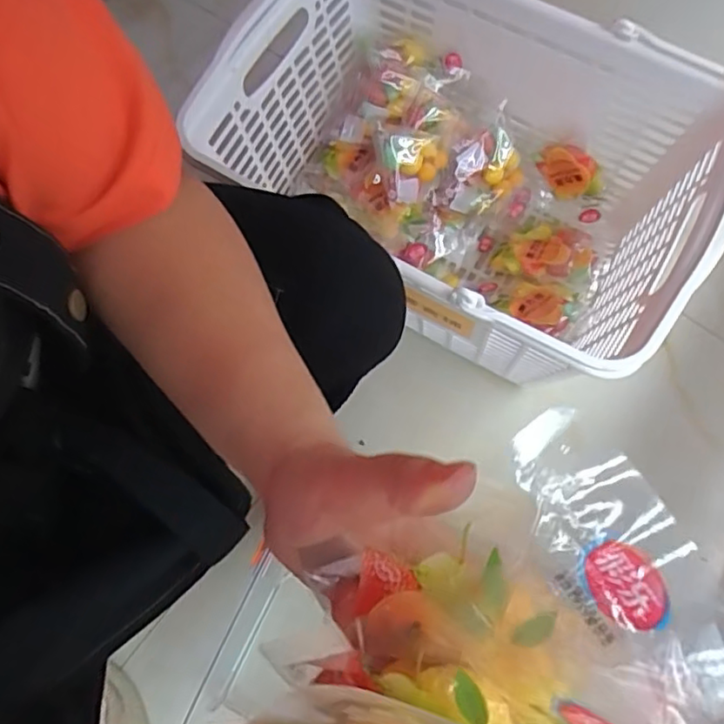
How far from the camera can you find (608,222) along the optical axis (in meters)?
0.68

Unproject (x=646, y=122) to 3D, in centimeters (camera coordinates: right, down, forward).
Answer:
(27.6, -23.2, 57.4)

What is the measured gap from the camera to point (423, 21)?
2.049 ft

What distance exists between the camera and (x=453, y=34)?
61.7cm

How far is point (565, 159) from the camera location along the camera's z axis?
63.8cm

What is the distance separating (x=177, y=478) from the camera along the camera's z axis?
0.39 metres

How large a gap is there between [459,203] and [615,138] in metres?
0.17

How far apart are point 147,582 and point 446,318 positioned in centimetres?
31.3

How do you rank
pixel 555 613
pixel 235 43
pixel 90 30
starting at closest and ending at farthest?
pixel 555 613 < pixel 90 30 < pixel 235 43

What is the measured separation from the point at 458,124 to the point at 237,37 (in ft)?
0.81

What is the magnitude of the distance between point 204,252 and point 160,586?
216 mm

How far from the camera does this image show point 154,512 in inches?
15.22

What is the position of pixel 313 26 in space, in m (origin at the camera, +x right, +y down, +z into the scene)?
(-0.049, -0.339, 0.608)

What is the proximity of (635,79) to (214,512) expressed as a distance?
51.8 cm

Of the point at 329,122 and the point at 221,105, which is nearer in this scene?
the point at 221,105

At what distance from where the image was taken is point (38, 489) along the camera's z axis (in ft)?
1.19

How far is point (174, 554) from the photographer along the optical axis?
39.1 cm

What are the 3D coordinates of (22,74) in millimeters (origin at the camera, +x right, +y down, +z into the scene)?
(-138, -117, 250)

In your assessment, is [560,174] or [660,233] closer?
[660,233]

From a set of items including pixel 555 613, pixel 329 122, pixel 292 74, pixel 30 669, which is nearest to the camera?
pixel 555 613

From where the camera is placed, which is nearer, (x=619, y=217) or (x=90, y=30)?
(x=90, y=30)

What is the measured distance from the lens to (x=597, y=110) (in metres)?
0.60

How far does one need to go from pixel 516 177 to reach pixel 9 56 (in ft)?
1.70
